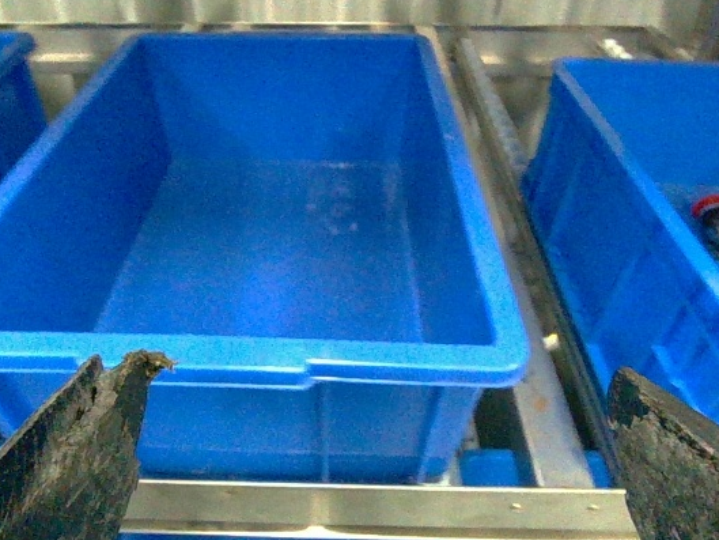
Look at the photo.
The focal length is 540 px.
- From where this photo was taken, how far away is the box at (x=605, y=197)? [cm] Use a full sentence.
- The camera sees the box at (x=605, y=197) at a depth of 48.8 cm.
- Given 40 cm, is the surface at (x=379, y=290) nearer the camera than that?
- No.
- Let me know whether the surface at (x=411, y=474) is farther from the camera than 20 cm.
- Yes.
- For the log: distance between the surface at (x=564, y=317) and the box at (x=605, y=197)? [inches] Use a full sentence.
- The actual distance between the surface at (x=564, y=317) and the box at (x=605, y=197) is close to 4.6 in.
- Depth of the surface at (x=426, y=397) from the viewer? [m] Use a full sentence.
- Looking through the camera, the surface at (x=426, y=397) is about 0.333 m away.
